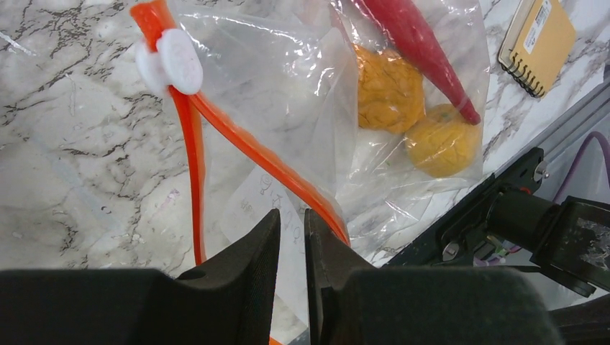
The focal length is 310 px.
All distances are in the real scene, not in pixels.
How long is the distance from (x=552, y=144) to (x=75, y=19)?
536 mm

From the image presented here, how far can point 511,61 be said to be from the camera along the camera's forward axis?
0.305 m

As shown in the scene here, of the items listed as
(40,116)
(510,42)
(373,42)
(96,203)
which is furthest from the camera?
(510,42)

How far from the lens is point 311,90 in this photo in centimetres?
21.4

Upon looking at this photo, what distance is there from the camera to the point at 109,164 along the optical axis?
171 millimetres

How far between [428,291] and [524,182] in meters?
0.474

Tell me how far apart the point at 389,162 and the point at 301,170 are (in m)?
0.087

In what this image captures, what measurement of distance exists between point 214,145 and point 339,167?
102mm

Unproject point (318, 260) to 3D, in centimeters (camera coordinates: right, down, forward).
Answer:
(0.3, 2.3, 8.4)

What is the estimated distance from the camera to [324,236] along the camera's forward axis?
0.105 m

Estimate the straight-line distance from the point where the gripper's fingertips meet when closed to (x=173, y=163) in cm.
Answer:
8.8

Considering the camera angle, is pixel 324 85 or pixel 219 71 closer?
pixel 219 71

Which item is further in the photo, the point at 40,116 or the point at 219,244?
the point at 219,244

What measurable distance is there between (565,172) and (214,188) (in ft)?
1.784

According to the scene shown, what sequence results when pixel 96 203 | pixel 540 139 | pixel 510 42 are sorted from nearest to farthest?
pixel 96 203 → pixel 510 42 → pixel 540 139

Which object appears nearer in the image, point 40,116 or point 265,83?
point 40,116

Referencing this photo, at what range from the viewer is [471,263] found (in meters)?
0.411

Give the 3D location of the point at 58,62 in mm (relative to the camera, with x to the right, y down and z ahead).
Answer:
(-118, -54, 146)

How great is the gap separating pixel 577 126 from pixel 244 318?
1.889 feet

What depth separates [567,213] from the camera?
1.010 ft

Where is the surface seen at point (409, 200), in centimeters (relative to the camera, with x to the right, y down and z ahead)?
(10.3, 2.5, 31.6)

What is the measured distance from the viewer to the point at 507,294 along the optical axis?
0.106ft

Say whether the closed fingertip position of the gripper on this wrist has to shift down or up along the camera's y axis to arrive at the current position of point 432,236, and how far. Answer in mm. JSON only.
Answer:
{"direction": "down", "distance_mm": 52}

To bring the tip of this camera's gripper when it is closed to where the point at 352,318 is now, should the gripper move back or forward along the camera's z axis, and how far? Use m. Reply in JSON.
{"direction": "back", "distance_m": 0.116}

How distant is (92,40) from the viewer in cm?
14.9

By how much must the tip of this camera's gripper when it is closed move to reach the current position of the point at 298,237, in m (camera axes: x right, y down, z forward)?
(-0.001, 0.032, 0.109)

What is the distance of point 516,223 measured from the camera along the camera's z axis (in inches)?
13.78
